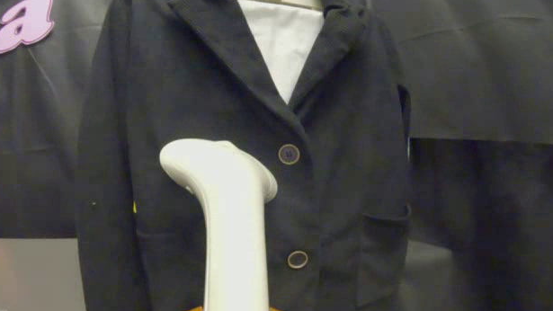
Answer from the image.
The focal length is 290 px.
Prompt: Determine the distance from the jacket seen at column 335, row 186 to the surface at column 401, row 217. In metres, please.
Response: ~0.111 metres

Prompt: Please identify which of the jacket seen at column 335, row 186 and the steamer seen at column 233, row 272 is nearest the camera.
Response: Closer: the steamer

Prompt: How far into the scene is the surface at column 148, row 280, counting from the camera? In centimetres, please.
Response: It's about 24.7 centimetres away.

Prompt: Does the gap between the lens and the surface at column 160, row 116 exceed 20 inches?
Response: no

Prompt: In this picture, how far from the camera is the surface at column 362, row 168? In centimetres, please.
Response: 34.7 centimetres or so.

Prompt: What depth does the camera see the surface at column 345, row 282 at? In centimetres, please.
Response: Roughly 32.7 centimetres from the viewpoint.

